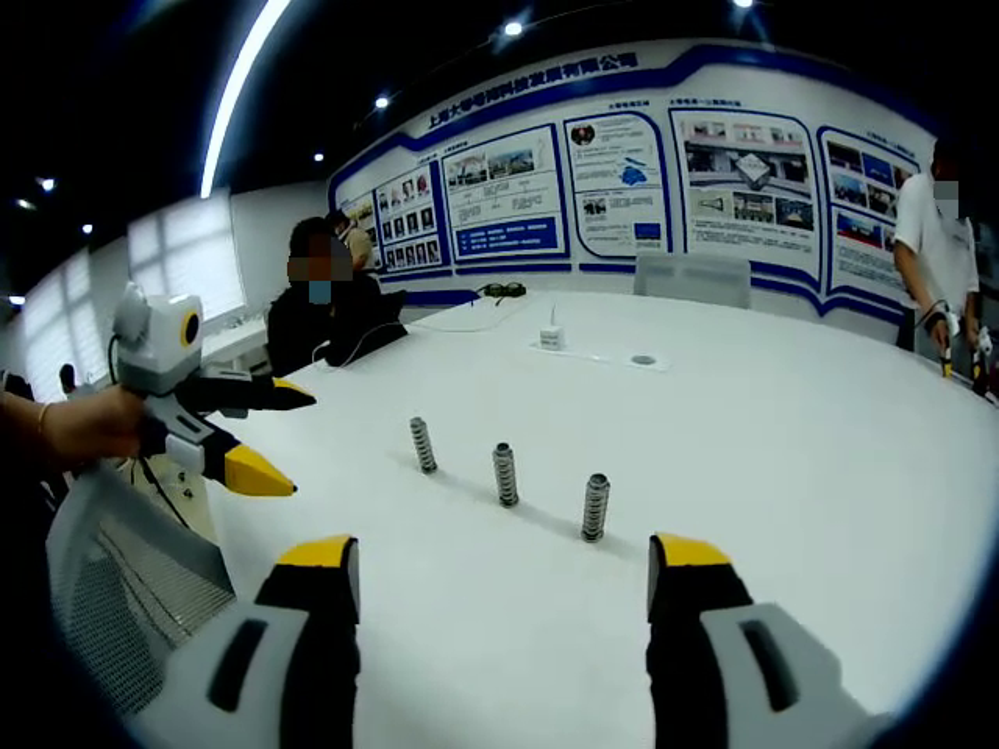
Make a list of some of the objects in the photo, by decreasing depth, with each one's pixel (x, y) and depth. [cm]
gray chair: [711, 280]; 92.1 cm
metal spring: [419, 429]; 29.3 cm
metal spring: [503, 456]; 24.3 cm
metal spring: [597, 495]; 19.8 cm

